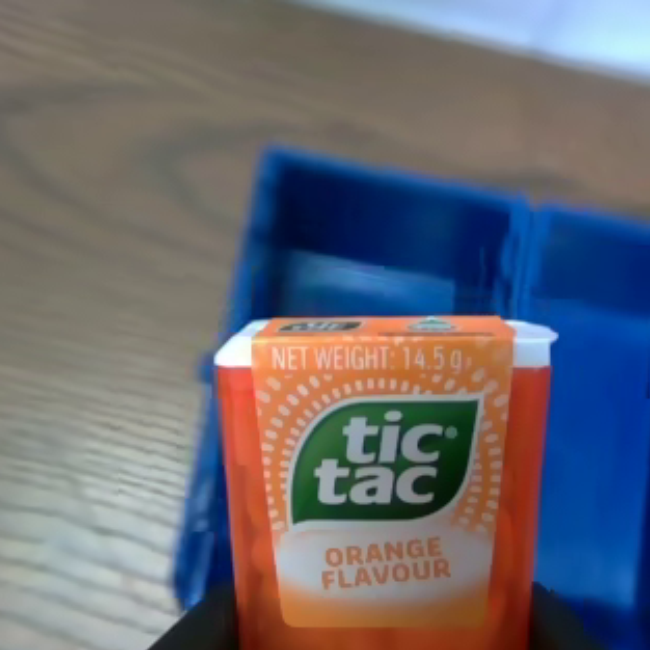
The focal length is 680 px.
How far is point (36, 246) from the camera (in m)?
0.304
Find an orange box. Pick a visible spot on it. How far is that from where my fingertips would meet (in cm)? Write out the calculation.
Where the fingertips would meet: at (371, 624), depth ≈ 9.6 cm
Orange box: at (381, 408), depth ≈ 7.3 cm
Ahead = object depth − fingertip depth = 7.3 − 9.6 = -2.3 cm
Right of the fingertips ≈ 0.1 cm
Down from the fingertips ≈ -3.2 cm
Straight-line distance = √(ahead² + right² + down²) = √((-2.3)² + 0.1² + (-3.2)²) = 3.9 cm
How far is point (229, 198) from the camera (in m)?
0.316
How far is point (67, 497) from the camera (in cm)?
28.5
